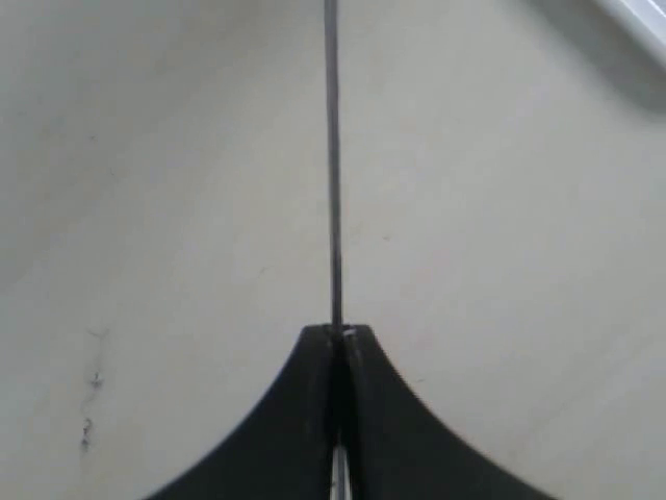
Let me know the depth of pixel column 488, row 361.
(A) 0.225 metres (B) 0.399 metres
(A)
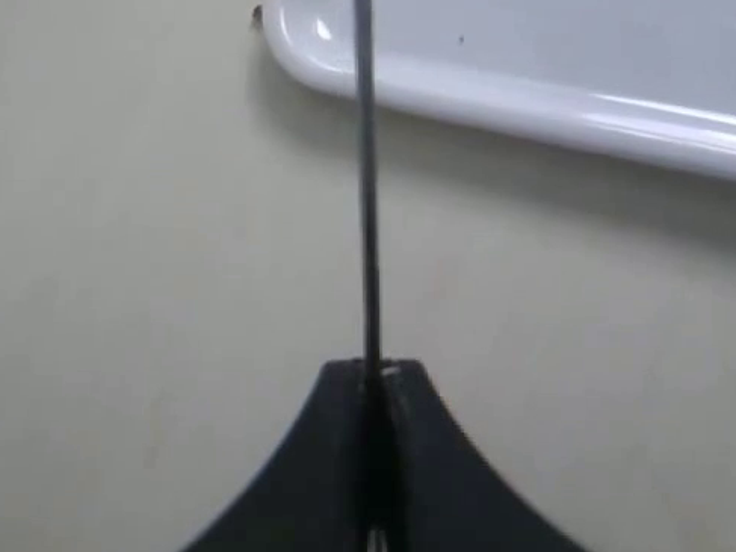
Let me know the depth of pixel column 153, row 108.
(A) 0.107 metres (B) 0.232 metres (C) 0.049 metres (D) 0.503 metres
(B)
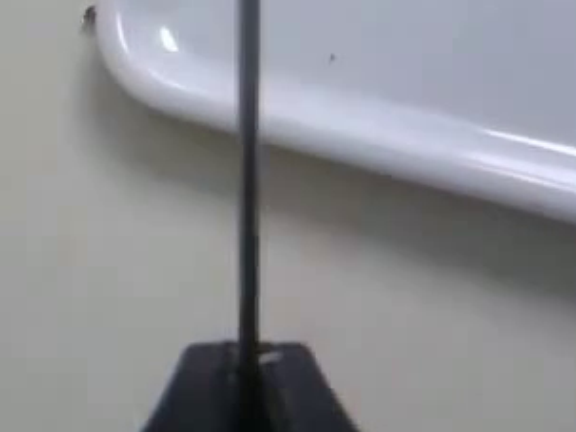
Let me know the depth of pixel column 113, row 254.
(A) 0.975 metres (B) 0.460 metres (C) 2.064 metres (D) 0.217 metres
(D)
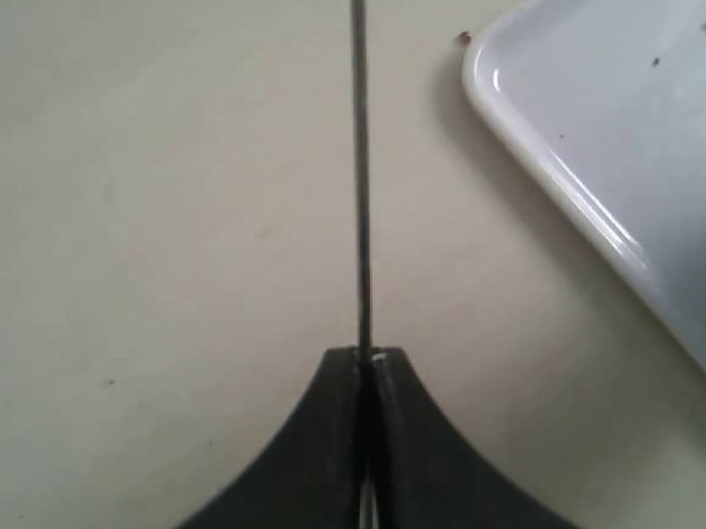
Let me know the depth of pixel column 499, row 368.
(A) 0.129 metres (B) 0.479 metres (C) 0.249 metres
(C)
